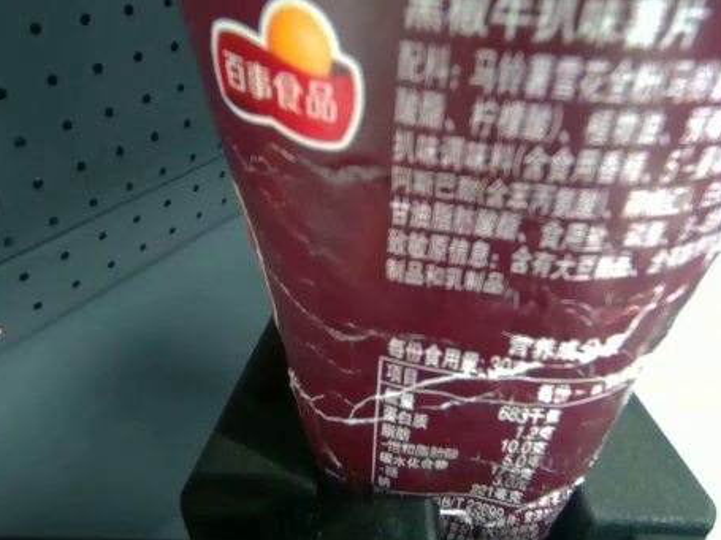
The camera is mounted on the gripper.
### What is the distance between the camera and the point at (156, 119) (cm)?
32.2 centimeters

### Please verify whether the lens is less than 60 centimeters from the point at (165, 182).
Yes

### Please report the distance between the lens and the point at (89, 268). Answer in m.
0.332 meters

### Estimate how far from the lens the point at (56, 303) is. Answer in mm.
324 millimeters

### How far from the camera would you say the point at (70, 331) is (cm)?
32.5 centimeters

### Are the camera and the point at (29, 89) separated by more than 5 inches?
Yes

